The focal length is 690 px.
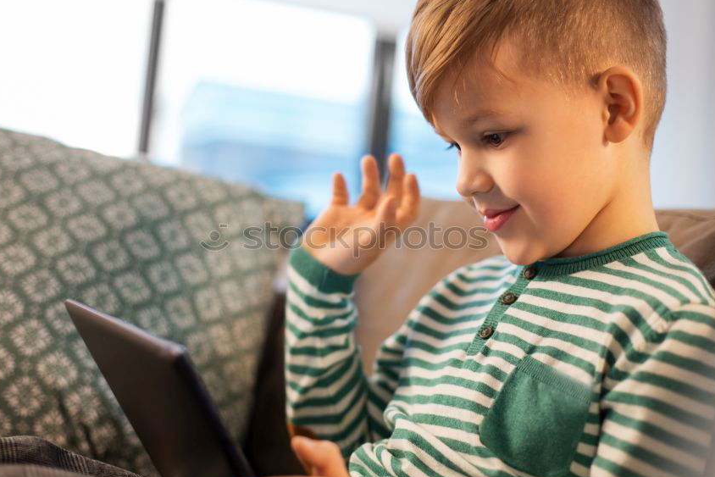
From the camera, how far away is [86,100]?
3322 millimetres

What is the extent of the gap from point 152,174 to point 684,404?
0.79 m

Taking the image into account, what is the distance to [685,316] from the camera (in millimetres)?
556

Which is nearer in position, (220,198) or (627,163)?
(627,163)

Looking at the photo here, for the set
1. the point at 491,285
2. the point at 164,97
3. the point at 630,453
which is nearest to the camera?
the point at 630,453

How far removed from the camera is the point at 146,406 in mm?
605

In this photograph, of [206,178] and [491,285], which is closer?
[491,285]

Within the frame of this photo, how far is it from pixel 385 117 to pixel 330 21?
22.1 inches

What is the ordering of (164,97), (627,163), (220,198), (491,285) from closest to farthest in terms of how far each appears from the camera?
(627,163) → (491,285) → (220,198) → (164,97)

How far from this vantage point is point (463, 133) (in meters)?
0.66

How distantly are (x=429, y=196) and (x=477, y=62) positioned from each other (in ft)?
1.76

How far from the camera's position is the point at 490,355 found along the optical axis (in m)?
0.67

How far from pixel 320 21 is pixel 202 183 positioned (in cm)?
266

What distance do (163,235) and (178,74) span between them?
8.69 ft

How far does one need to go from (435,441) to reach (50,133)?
315 cm

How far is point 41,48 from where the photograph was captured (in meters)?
3.29

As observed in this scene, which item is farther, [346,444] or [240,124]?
[240,124]

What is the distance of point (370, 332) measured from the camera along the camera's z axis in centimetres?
101

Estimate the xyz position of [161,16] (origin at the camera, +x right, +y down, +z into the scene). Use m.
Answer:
(-0.96, -1.09, 3.37)

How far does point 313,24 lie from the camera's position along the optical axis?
11.6ft

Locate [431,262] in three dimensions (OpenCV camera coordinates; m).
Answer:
(0.11, 0.04, 1.03)

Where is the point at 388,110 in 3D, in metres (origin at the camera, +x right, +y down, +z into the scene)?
(0.16, -0.66, 3.59)

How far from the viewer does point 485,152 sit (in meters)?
0.65
